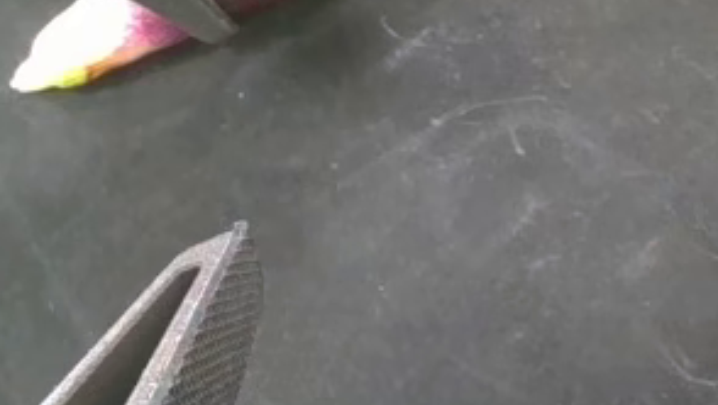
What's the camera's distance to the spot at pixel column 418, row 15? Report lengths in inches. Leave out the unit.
13.4
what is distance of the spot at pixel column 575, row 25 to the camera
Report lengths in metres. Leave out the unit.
0.308
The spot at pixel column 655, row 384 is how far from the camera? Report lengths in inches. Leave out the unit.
9.1
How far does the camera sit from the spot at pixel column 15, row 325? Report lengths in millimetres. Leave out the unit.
344
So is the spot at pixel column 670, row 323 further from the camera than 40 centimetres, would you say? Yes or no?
no
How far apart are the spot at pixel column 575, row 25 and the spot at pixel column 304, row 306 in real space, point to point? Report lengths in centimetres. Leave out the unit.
14.9
